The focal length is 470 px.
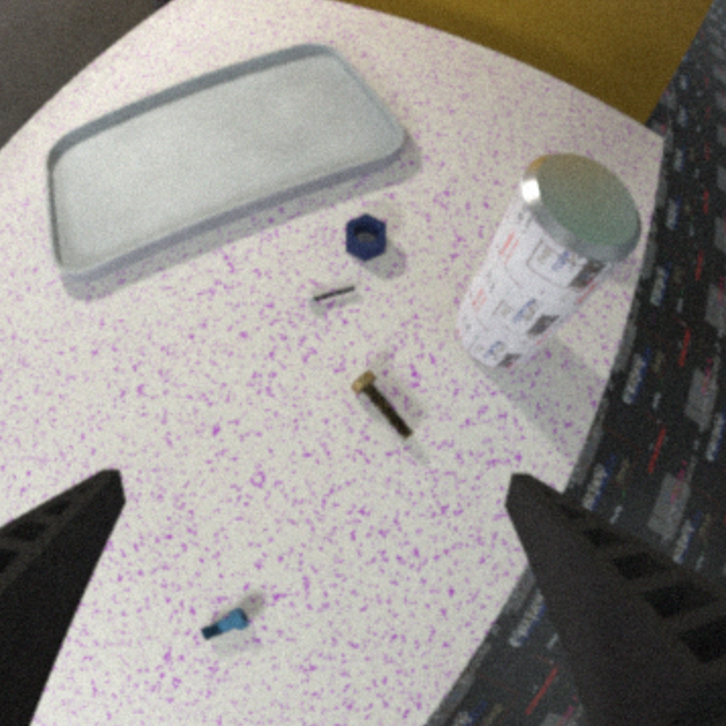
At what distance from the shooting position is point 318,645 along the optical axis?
0.740 ft

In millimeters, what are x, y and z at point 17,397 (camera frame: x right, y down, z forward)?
(-233, 24, 260)

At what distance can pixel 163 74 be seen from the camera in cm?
36.5

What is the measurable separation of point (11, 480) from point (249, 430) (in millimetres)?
169

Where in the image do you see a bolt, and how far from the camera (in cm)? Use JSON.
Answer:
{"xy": [326, 295], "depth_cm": 28.6}

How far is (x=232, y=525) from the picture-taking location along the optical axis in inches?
9.63

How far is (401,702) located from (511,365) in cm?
20.3

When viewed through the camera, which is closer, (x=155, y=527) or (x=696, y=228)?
(x=155, y=527)

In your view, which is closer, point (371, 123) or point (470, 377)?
point (470, 377)

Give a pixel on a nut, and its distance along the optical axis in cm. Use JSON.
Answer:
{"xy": [365, 228], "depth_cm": 30.3}

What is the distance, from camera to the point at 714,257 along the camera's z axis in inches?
46.35

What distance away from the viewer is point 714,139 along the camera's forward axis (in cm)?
137.4

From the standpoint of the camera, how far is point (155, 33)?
0.39 metres

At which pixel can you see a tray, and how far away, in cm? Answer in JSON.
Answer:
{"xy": [210, 155], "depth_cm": 32.5}

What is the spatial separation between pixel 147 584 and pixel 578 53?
721mm

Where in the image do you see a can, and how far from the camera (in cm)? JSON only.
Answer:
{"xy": [548, 257], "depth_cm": 16.8}

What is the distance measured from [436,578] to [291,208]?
0.25 m

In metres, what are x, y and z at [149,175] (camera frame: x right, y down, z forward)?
(-0.160, -0.145, 0.318)

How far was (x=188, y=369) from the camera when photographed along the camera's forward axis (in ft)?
0.90

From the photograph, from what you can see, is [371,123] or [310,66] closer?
[371,123]

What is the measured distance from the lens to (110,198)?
1.019 ft
